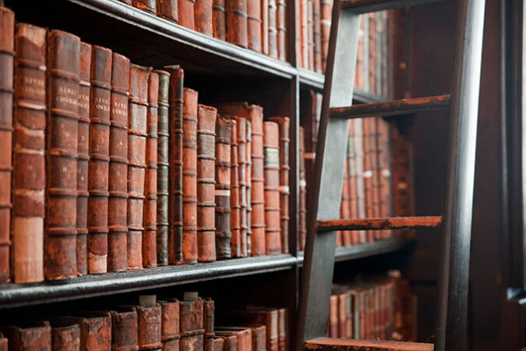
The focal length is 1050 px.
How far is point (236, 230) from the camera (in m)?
2.051
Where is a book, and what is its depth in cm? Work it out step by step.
Pixel: (28, 154)
Edge pixels: (28, 26), (28, 281)
Size in pixels = 281 − 26 = 255 px
True size ≈ 38.0 cm
Distance = focal length × true size / size in pixels = 1050 × 38.0 / 255 = 156.5 cm
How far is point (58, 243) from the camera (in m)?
1.597
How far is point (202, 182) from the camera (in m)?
1.951
